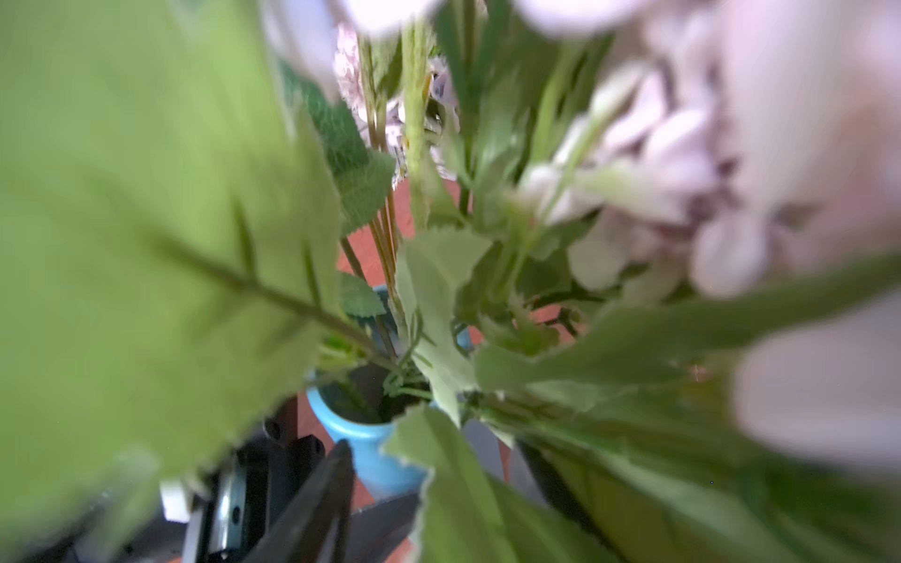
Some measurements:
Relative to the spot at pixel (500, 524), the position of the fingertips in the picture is higher.
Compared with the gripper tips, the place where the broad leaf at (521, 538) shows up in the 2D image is lower.
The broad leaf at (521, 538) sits 4 cm from the gripper's fingertips.
